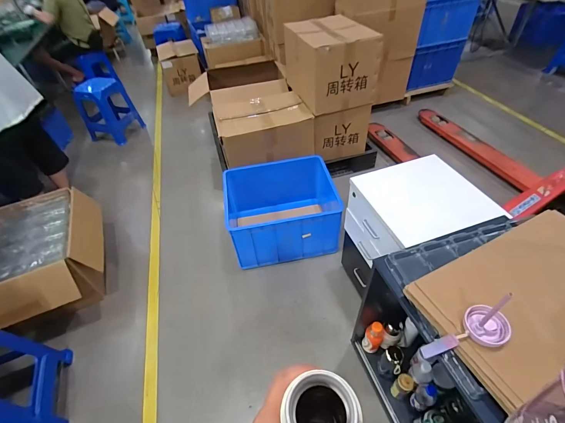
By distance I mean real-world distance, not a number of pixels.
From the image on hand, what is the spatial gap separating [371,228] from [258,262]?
2.303ft

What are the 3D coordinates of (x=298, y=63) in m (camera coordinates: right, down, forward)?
(0.094, -0.895, 1.784)

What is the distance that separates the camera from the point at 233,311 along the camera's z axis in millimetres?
1397

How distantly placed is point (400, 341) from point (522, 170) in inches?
55.05

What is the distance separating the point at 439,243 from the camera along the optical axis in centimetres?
87.2

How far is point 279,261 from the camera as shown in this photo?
1.629 metres

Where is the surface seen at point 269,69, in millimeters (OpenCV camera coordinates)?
(-102, -1156, 2403)

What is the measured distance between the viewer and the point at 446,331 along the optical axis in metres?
0.665

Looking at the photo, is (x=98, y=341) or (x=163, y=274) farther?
(x=163, y=274)

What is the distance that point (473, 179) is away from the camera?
2105 millimetres

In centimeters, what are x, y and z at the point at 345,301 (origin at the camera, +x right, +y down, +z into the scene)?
(31.7, 45.5, 149.1)

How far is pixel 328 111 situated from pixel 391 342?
1.256 meters

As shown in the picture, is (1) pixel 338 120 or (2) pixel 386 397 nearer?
(2) pixel 386 397

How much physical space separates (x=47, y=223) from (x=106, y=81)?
4.701 feet

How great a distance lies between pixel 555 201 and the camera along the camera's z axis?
1.498 meters

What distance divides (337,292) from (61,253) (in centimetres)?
130.3

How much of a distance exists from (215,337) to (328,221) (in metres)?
0.775

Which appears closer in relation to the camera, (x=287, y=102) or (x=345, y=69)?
(x=345, y=69)

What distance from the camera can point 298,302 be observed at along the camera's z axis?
4.772 ft

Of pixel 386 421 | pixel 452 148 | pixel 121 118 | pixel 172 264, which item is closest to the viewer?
pixel 386 421

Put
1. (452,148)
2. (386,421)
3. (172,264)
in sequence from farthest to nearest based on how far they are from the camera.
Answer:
1. (452,148)
2. (172,264)
3. (386,421)

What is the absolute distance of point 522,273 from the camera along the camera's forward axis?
76.3 centimetres

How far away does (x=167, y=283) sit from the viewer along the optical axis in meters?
1.598
